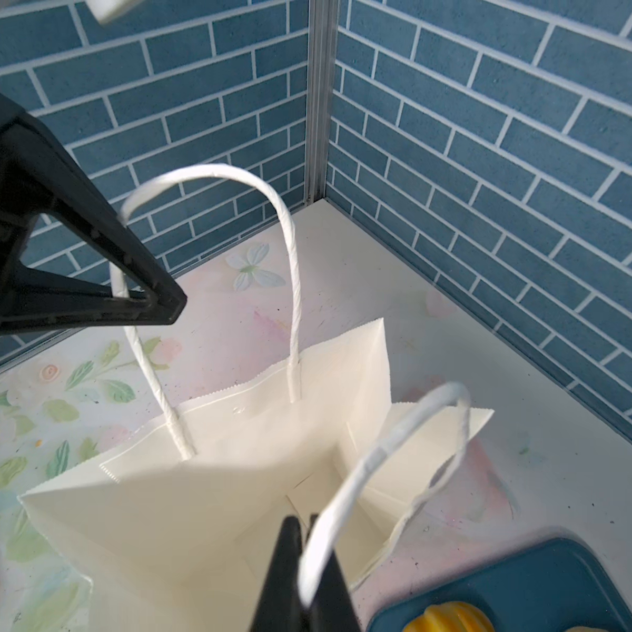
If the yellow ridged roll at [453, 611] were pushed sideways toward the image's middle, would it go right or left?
left
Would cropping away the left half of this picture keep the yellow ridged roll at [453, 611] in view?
yes
